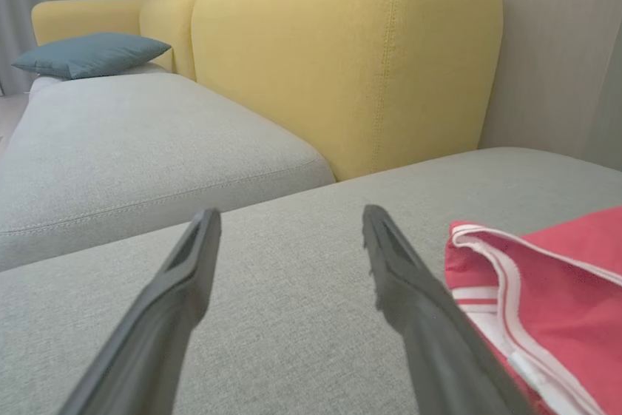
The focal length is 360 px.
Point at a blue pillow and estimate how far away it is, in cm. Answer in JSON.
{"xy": [97, 55], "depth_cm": 140.0}
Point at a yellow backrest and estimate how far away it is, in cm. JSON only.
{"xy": [346, 42], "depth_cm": 61.3}
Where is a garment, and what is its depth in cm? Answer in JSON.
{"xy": [612, 301], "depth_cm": 19.2}
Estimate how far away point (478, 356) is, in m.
0.06
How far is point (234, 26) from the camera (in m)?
1.03
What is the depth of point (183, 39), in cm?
152.0
